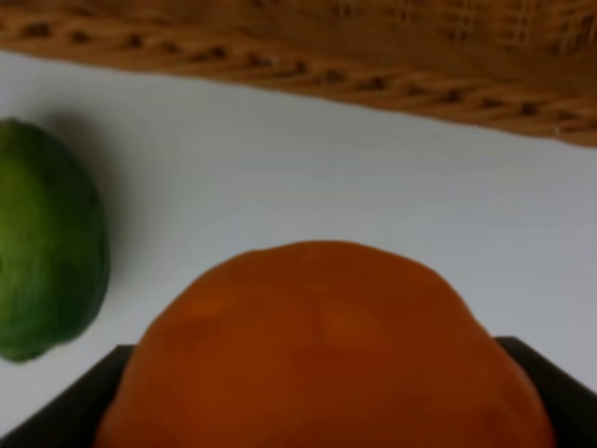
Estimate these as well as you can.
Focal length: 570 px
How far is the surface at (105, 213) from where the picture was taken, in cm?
26.3 centimeters
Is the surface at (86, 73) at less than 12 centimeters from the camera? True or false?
false
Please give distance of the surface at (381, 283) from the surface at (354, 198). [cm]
18.8 centimeters
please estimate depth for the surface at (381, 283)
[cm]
9.1 centimeters
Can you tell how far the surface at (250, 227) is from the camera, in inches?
10.7 inches
